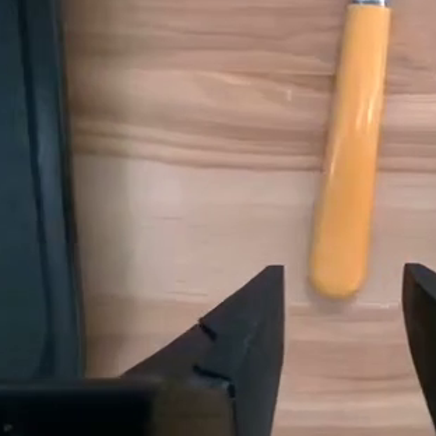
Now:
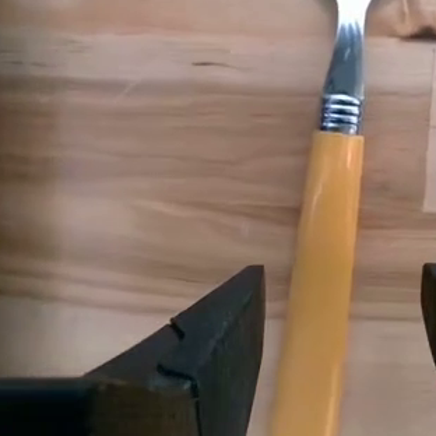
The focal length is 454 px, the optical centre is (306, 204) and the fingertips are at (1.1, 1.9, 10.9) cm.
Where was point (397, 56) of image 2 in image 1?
out of view
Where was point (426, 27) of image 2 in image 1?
out of view
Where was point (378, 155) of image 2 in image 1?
[400, 30]
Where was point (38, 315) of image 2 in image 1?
[127, 171]
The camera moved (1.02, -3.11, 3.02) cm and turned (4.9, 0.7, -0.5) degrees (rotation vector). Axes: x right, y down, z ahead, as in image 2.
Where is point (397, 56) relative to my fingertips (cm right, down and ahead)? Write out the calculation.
Match in image 1: out of view, so can't triangulate
Estimated depth ≈ 12.1 cm
Right of the camera = (x − centre x) × depth / focal length = (397 − 306) × 12.1 / 454 = 2.4 cm
Down from the camera = (y − centre y) × depth / focal length = (56 − 204) × 12.1 / 454 = -3.9 cm
Offset = (right, down, depth) − fingertips = (2.4, -3.9, 12.1) − (1.1, 1.9, 10.9) = (1.3, -5.8, 1.2) cm
Is that point where the fingertips would close? no
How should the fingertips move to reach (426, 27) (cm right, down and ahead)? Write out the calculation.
Match in image 1: out of view, so can't triangulate
Estimated depth ≈ 12.1 cm
Right of the camera = (x − centre x) × depth / focal length = (426 − 306) × 12.1 / 454 = 3.2 cm
Down from the camera = (y − centre y) × depth / focal length = (27 − 204) × 12.1 / 454 = -4.7 cm
Offset = (right, down, depth) − fingertips = (3.2, -4.7, 12.1) − (1.1, 1.9, 10.9) = (2.1, -6.6, 1.2) cm
Is that point where the fingertips would close? no
